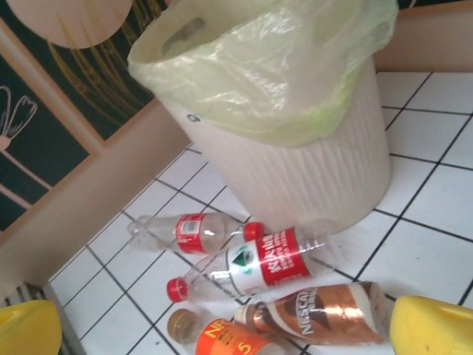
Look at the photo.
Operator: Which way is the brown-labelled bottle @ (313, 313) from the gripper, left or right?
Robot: Right
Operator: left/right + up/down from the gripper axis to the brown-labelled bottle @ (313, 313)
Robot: Right by 9.2 cm and down by 19.8 cm
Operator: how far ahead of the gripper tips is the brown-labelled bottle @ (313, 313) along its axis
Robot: 19.2 cm
